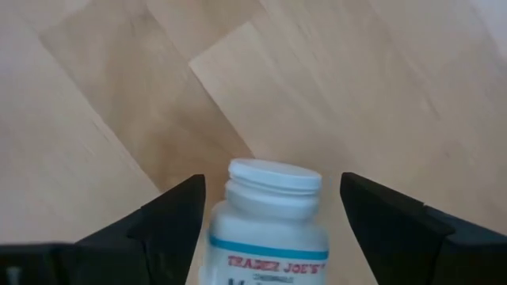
1. tool tip to the white bottle, distance please
Roughly 2.1 cm.
